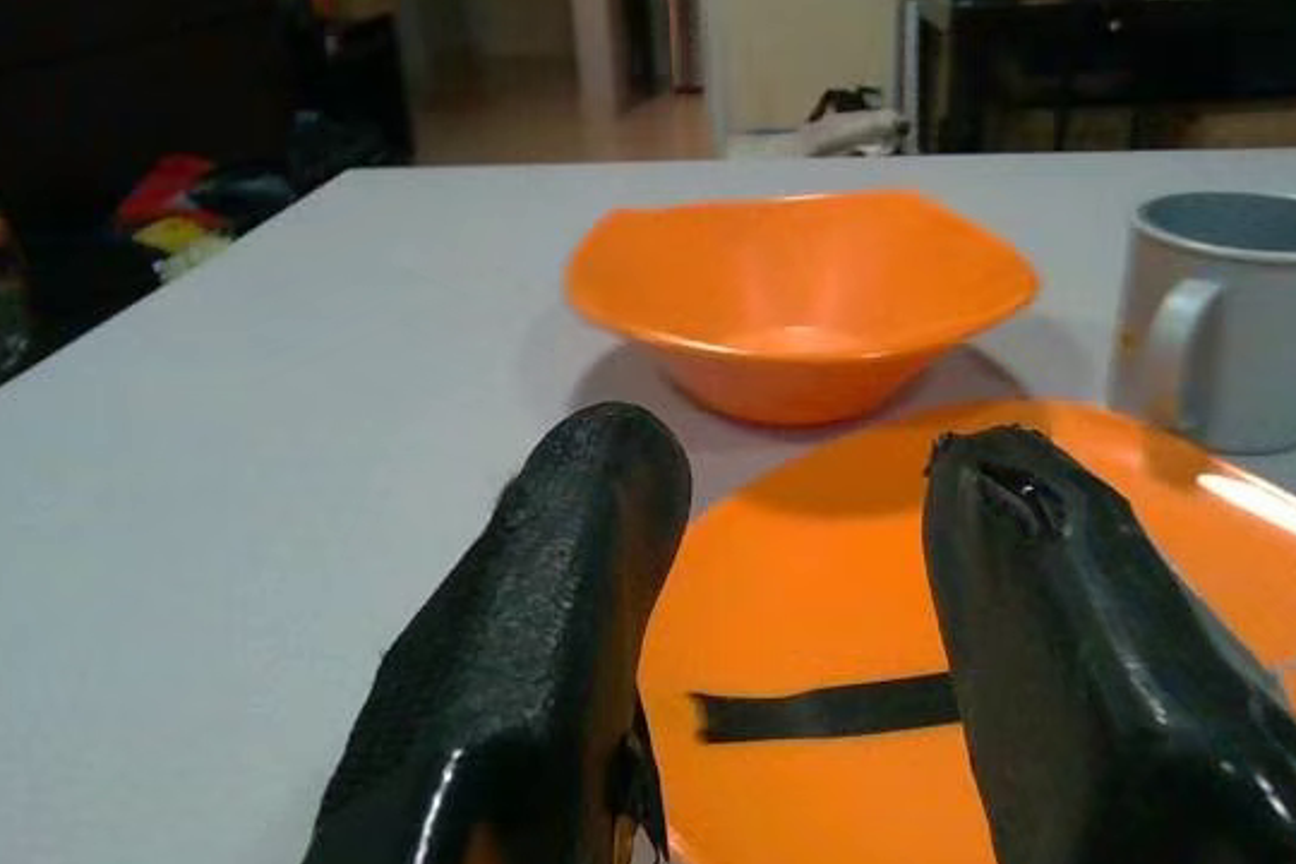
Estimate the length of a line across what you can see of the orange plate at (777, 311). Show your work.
Physical size ~ 16.2 cm
Endpoints: (601, 325), (1034, 293)
Size in the image = sqrt((1034 - 601)**2 + (325 - 293)**2) = 434 px
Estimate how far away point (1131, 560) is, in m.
0.07
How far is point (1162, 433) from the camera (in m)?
0.34
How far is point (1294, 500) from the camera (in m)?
0.31
